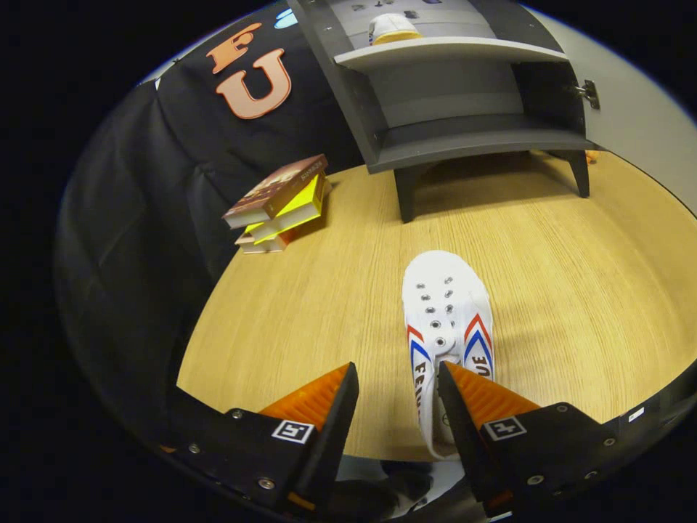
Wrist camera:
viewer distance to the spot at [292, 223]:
0.452 m
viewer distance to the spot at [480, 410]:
0.069 m
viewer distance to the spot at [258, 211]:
0.436 m
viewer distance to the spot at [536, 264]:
0.208 m
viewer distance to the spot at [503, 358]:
0.160 m
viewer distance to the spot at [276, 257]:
0.462 m
